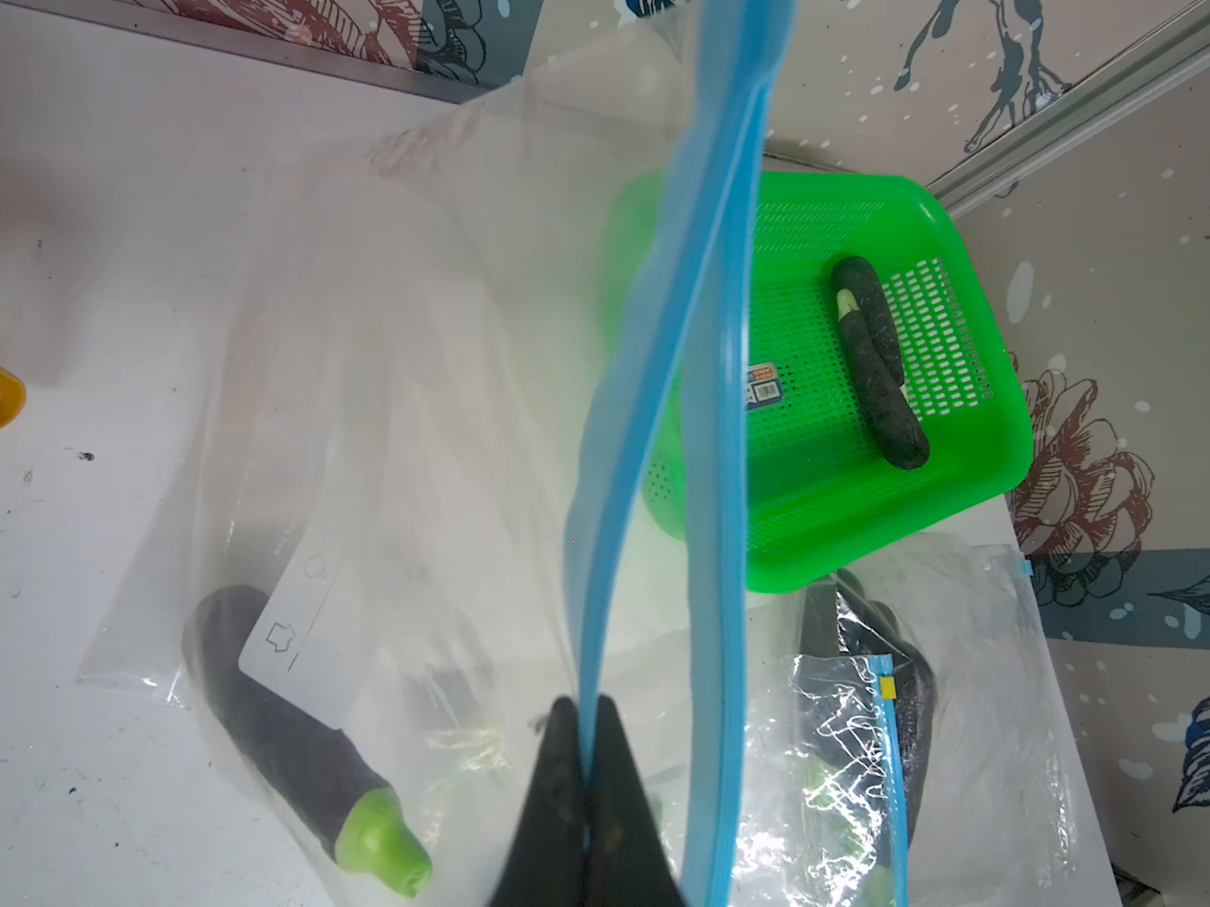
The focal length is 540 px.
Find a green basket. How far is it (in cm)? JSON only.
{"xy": [815, 541], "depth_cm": 36.1}
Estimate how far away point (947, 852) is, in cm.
43.2
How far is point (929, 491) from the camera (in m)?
0.430
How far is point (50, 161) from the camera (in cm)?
30.7
